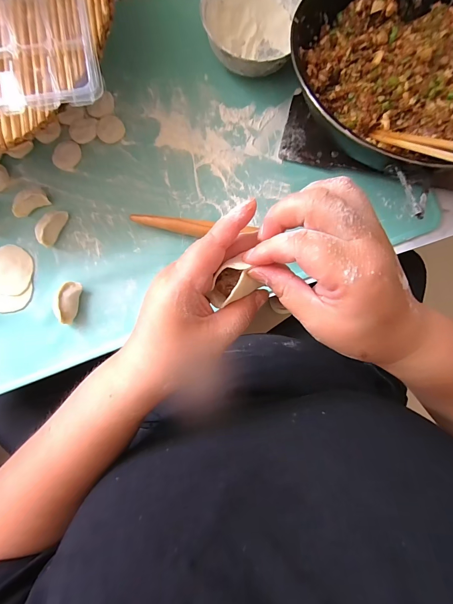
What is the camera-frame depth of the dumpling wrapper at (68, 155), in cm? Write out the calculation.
Opposite edges: (67, 140), (68, 171)
Physical span across the view ≈ 4.4 cm
Span in the image = √((68 − 67)² + (171 − 140)²) = 31 px
Focal length ≈ 300 px
Depth = focal length × physical span / span in the image = 300 × 4.4 / 31 = 42.6 cm
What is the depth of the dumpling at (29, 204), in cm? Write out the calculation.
Opposite edges: (12, 211), (46, 194)
Physical span across the view ≈ 5.2 cm
Span in the image = √((46 − 12)² + (211 − 194)²) = 38 px
Depth = focal length × physical span / span in the image = 300 × 5.2 / 38 = 41.1 cm
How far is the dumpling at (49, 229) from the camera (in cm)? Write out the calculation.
Opposite edges: (64, 211), (45, 246)
Physical span across the view ≈ 5.4 cm
Span in the image = √((64 − 45)² + (246 − 211)²) = 40 px
Depth = focal length × physical span / span in the image = 300 × 5.4 / 40 = 40.5 cm
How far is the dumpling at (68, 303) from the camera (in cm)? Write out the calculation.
Opposite edges: (71, 281), (63, 324)
Physical span across the view ≈ 5.7 cm
Span in the image = √((71 − 63)² + (324 − 281)²) = 44 px
Depth = focal length × physical span / span in the image = 300 × 5.7 / 44 = 38.9 cm
